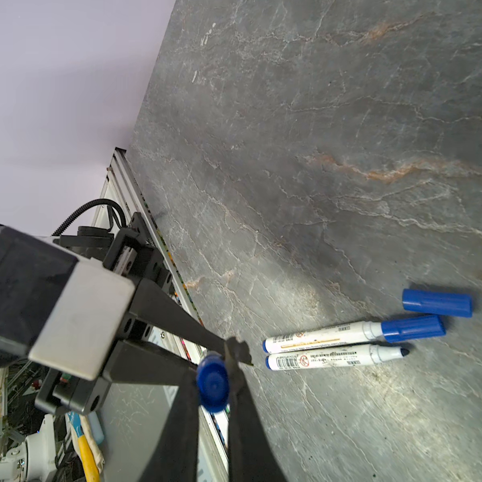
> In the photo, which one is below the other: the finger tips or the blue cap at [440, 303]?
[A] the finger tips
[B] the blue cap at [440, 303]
A
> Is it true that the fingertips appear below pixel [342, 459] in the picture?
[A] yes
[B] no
B
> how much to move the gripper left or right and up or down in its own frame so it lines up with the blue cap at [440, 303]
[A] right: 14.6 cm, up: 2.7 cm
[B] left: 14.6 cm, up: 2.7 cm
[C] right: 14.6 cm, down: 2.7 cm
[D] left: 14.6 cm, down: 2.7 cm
C
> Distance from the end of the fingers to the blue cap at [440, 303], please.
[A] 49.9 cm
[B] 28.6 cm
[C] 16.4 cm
C
